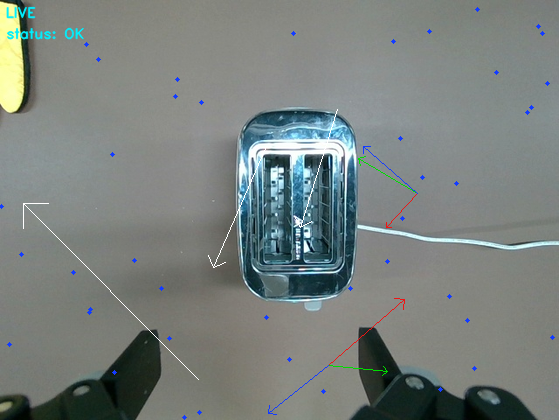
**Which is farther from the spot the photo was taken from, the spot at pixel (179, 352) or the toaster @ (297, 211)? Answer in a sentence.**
The farther one is the spot at pixel (179, 352).

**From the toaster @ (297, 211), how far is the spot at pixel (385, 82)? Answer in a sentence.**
I'd say 31.8 centimeters.

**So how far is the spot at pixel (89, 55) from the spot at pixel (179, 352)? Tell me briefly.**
Somewhere around 54.9 centimeters.

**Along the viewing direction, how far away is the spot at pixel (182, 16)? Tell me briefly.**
Estimated at 56.8 centimeters.

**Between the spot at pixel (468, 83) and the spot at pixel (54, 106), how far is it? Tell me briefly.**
Close to 72.3 centimeters.

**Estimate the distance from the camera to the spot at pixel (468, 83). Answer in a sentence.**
The camera is 59.1 centimeters from the spot at pixel (468, 83).

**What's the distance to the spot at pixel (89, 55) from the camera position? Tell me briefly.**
Roughly 57.1 centimeters.

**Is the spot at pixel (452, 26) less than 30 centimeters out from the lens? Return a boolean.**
False

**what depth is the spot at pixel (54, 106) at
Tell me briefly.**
Close to 57.8 centimeters.

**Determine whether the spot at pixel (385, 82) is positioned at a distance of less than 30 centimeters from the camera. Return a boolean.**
False

